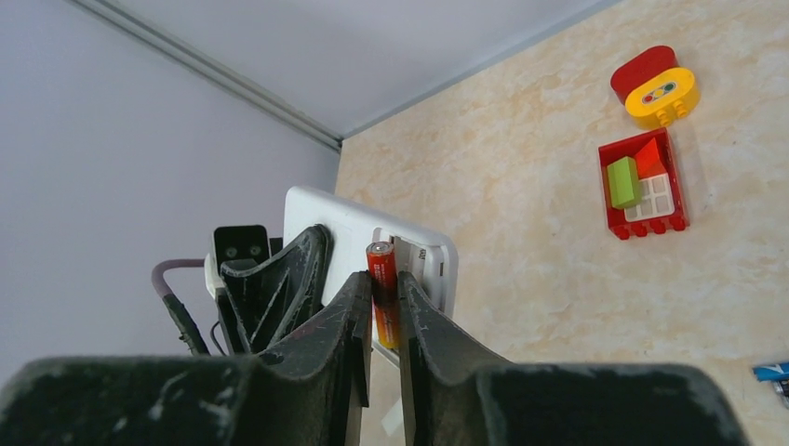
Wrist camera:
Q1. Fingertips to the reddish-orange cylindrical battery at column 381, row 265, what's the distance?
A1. about 14 mm

